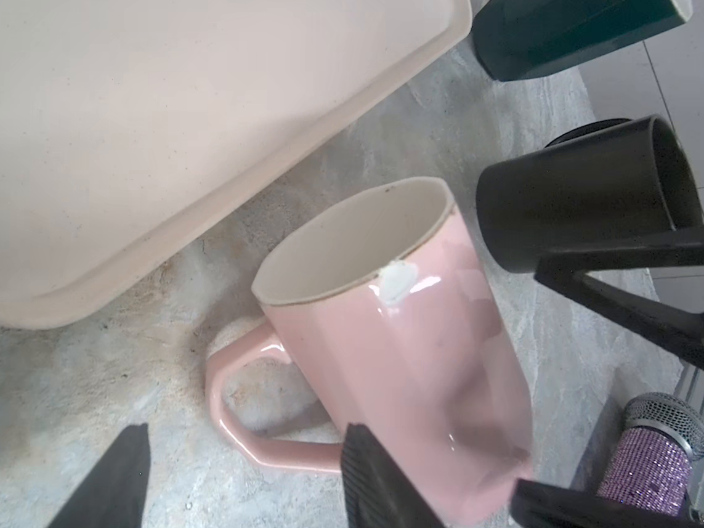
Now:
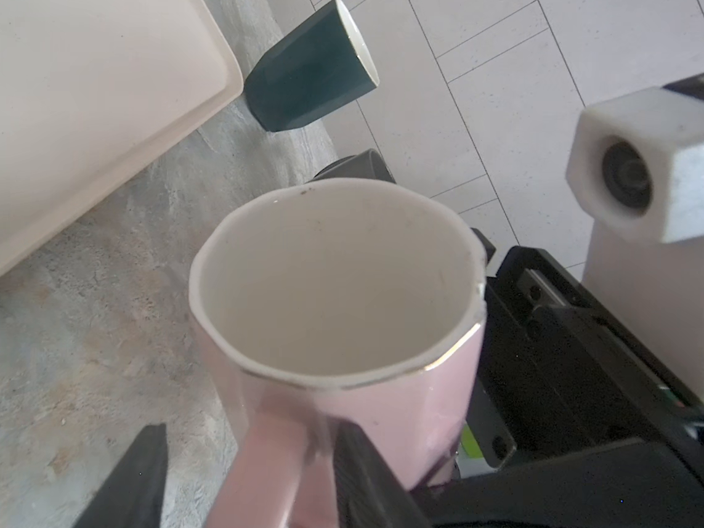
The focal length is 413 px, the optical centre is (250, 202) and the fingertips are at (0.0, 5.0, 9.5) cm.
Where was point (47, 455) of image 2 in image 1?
[230, 387]
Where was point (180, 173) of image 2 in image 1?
[379, 132]
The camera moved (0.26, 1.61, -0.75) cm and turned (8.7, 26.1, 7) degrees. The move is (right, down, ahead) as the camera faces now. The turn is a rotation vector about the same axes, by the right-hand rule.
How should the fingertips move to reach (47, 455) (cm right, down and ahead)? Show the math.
Match in image 1: (230, 387)
Lens distortion: small
Corrected for the turn = (230, 387) rotated by (-8.7, -26.1, -7) degrees = (45, 515)
Disparity in y = 515 - 455 = 60 px
Pixels from centre = 515 - 202 = 313 px
Depth = (focal length · move down - pixels from centre · move ahead) / disparity = (413 · 1.61 - 313 · (-0.75)) / 60 = (664.93 - (-234.75)) / 60 = 899.68 / 60 = 15.0 cm
Right of the camera ≈ -7.3 cm
Down from the camera ≈ 8.6 cm
Offset = (right, down, depth) - fingertips = (-7.3, 8.6, 15.0) - (0.0, 5.0, 9.5) = (-7.3, 3.6, 5.5) cm
If I closed now, would that point be between the fingertips? no
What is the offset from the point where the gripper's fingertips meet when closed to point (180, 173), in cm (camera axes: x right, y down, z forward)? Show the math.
Match in image 1: (379, 132)
Lens distortion: small, but non-square pixels can throw off triangulation
Depth by eye ≈ 26.8 cm
Right of the camera = (x - centre x) · depth / focal length = (180 - 250) · 26.8 / 413 = -4.5 cm
Down from the camera = (y - centre y) · depth / focal length = (173 - 202) · 26.8 / 413 = -1.9 cm
Offset = (right, down, depth) - fingertips = (-4.5, -1.9, 26.8) - (0.0, 5.0, 9.5) = (-4.5, -6.9, 17.3) cm
If I closed now, would that point be between the fingertips? no
